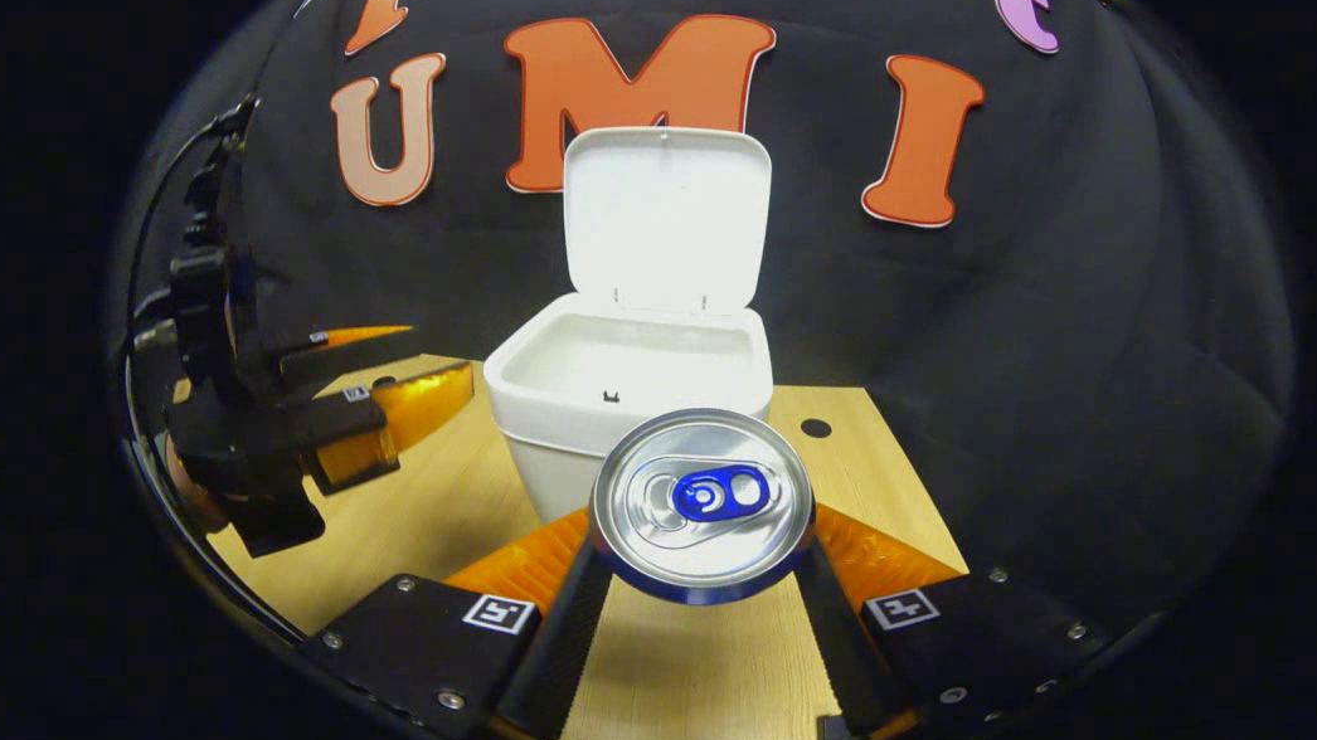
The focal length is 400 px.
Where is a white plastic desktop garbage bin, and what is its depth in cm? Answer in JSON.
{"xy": [644, 346], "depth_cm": 39.4}
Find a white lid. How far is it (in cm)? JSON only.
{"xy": [666, 186], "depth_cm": 32.0}
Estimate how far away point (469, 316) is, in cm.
64.1
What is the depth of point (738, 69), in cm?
37.6
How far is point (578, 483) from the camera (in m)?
0.239
